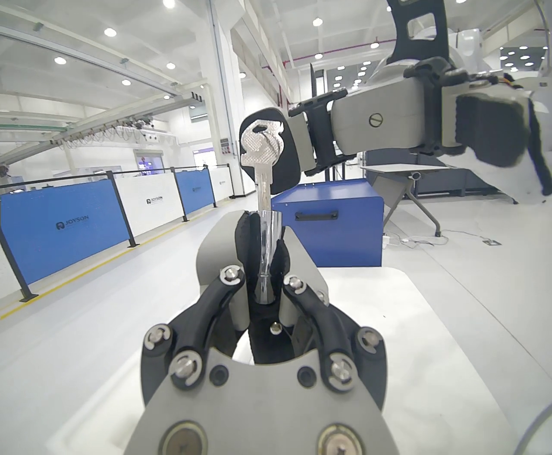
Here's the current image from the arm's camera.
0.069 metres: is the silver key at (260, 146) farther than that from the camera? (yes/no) yes
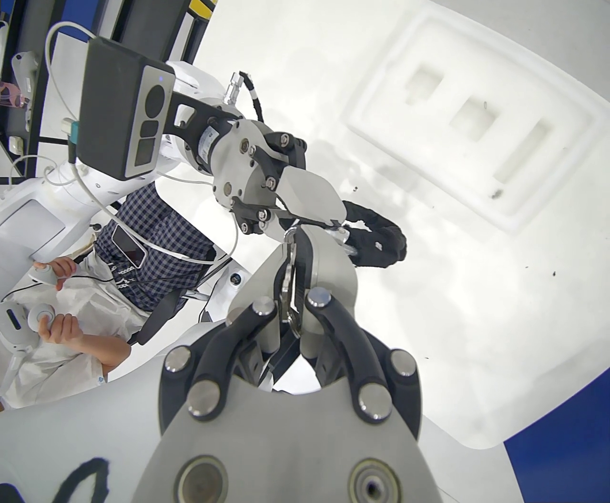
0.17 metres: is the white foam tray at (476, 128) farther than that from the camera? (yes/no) yes
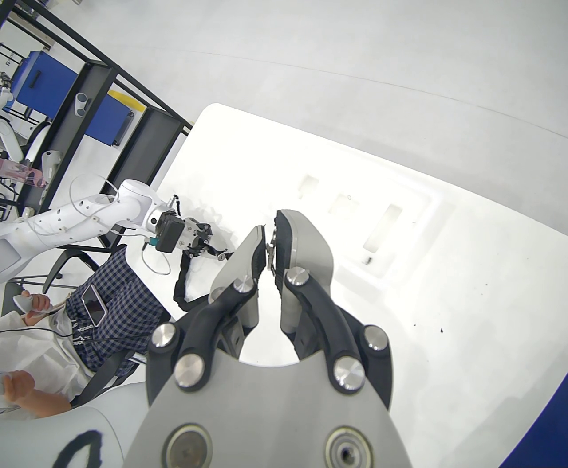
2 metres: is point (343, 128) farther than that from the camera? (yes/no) no
